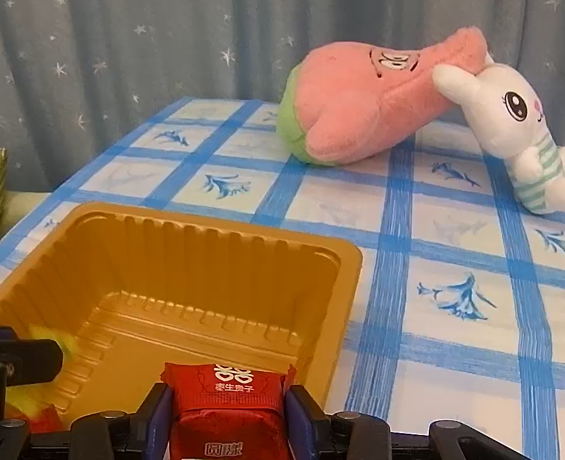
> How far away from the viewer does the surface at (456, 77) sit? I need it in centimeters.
It's 38.9 cm away.
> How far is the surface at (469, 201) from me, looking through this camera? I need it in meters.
It's 0.447 m away.
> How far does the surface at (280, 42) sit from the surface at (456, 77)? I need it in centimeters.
Around 36.2 cm.
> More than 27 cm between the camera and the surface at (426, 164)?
Yes.
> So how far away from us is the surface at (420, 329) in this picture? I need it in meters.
Roughly 0.305 m from the viewpoint.
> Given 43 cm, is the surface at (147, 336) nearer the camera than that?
Yes.
